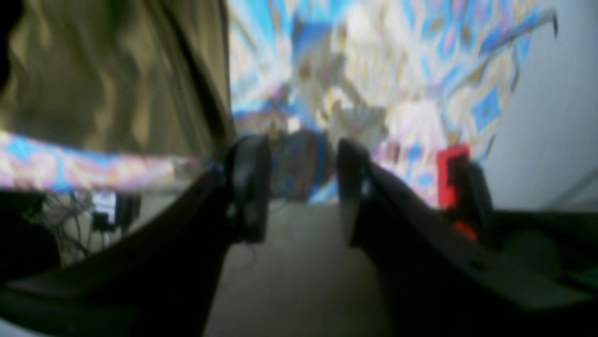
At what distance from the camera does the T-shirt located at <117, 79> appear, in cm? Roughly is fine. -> approximately 15 cm
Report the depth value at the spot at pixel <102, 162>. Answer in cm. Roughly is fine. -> approximately 15 cm
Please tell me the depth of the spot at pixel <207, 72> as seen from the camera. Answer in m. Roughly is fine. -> approximately 0.16 m
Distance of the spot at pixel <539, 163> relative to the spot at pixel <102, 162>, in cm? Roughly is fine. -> approximately 40 cm
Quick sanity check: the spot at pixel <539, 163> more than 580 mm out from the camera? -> no
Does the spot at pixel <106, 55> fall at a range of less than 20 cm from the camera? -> yes
